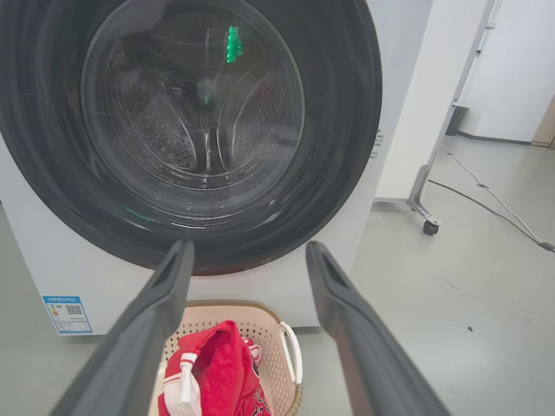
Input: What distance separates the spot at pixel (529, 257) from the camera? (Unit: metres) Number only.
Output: 1.040
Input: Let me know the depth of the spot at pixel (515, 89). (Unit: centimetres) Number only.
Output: 253.8
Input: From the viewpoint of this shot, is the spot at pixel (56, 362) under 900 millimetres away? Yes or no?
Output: Yes
